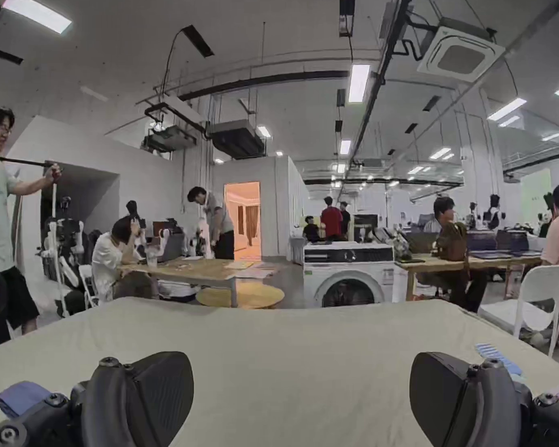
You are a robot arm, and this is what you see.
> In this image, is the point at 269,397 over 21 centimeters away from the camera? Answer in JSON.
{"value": true}
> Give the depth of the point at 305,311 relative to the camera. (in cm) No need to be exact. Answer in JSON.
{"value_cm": 108}
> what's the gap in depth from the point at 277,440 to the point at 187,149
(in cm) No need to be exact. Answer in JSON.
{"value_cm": 593}
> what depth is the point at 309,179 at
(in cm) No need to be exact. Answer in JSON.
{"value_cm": 859}
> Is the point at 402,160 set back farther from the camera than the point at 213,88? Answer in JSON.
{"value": true}
